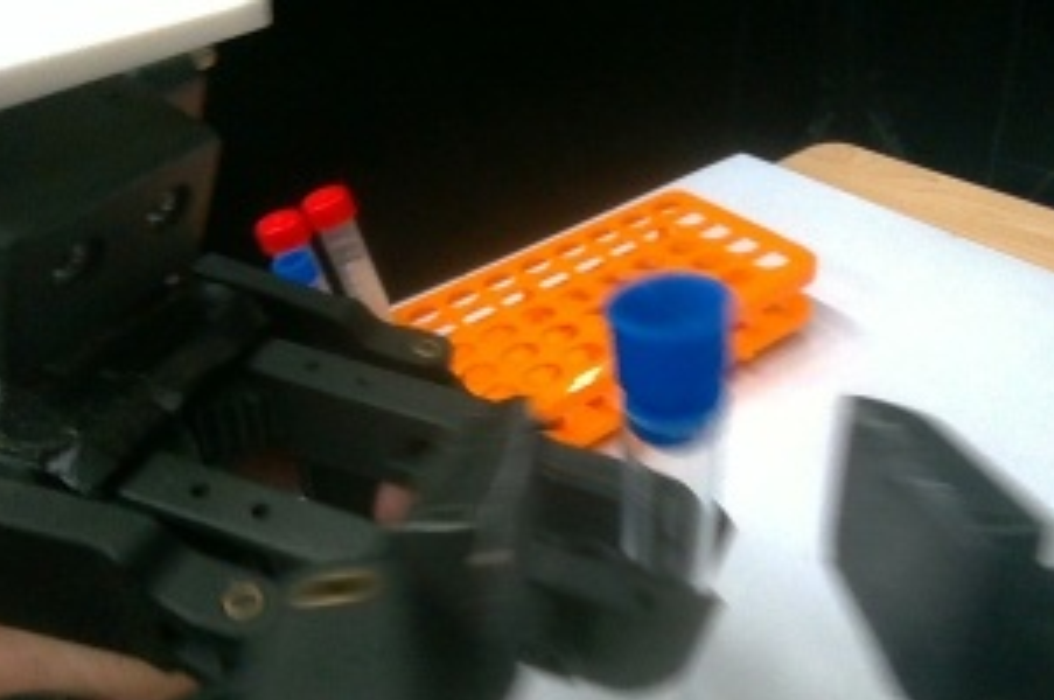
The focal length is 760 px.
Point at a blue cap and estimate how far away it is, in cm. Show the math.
Location: (670, 306)
Opposite edges: (668, 274), (668, 442)
Size in pixels = 442 - 274 = 168 px
True size ≈ 1.8 cm
Distance = focal length * true size / size in pixels = 760 * 1.8 / 168 = 8.1 cm
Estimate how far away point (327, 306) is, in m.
0.15
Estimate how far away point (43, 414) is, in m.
0.09
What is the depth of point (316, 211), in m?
0.33
